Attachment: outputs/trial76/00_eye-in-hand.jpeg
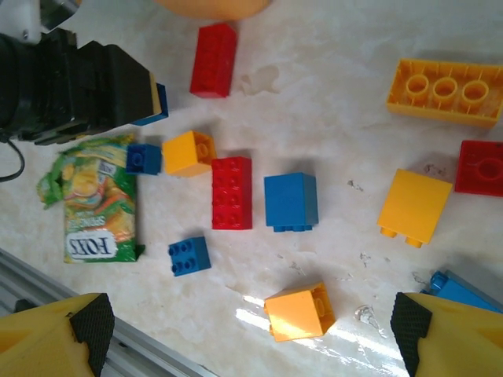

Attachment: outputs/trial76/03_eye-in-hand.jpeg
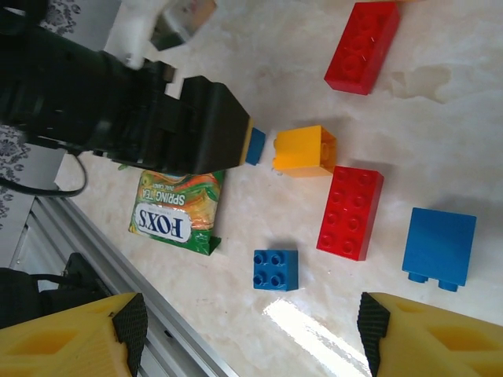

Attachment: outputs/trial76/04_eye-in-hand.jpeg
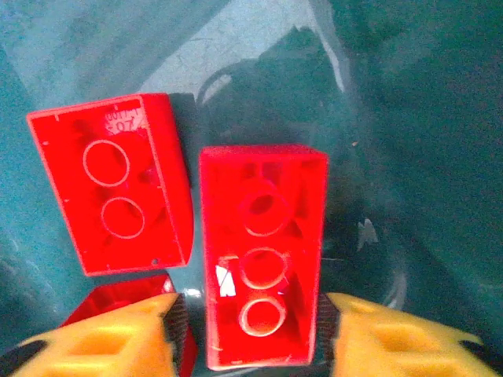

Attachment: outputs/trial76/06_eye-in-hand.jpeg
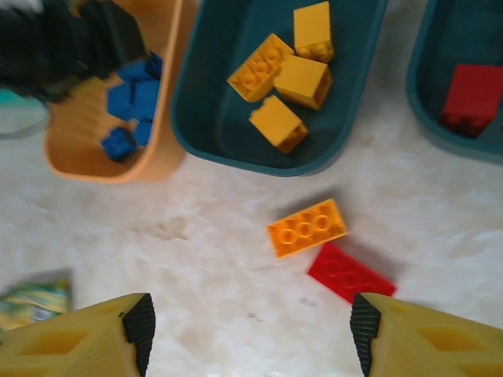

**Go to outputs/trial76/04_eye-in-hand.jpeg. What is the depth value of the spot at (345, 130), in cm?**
9.5

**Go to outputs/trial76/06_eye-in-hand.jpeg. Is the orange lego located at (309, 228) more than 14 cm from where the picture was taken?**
yes

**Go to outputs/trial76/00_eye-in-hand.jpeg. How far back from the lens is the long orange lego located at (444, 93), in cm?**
19.7

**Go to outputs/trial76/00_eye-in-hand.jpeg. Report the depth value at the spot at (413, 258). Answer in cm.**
21.3

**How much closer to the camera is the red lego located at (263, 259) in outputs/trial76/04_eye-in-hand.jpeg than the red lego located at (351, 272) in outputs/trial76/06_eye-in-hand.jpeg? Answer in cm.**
15.6

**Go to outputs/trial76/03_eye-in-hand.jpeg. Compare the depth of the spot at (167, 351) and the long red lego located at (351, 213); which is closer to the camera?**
long red lego located at (351, 213)

